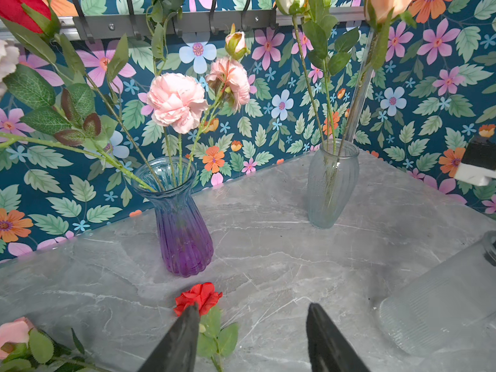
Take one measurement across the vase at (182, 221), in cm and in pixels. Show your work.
Physical size ≈ 22.8 cm
Edge pixels: (156, 158), (202, 270)
Size in the image = √((202 − 156)² + (270 − 158)²) = 121 px
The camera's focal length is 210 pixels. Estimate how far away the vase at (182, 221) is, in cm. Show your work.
Distance from the camera = focal length × physical size / size in the image = 210 × 22.8 / 121 = 39.6 cm
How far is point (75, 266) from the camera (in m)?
0.474
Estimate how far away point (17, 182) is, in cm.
44.3
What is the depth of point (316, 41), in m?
0.391
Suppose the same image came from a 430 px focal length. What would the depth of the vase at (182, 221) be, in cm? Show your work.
Distance from the camera = focal length × physical size / size in the image = 430 × 22.8 / 121 = 81.0 cm
